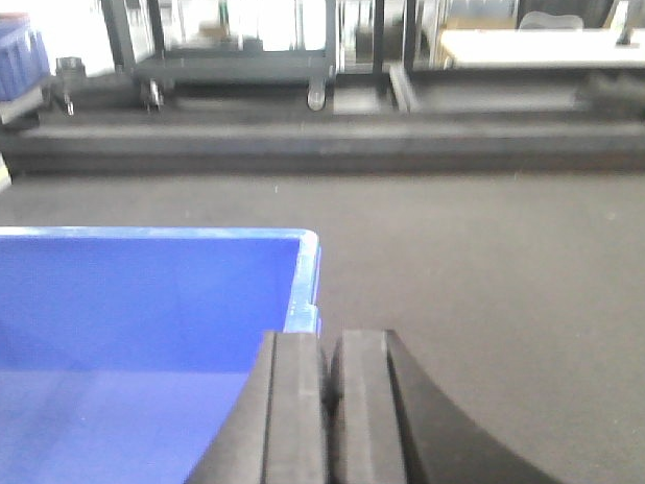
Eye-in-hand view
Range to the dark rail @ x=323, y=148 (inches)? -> Roughly 39.9 in.
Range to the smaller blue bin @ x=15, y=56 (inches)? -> Roughly 57.2 in.
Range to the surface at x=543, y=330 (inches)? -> Roughly 24.5 in.
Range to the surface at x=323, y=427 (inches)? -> Roughly 3.3 in.
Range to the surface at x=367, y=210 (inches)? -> Roughly 35.4 in.
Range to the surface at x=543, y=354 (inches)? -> Roughly 23.0 in.
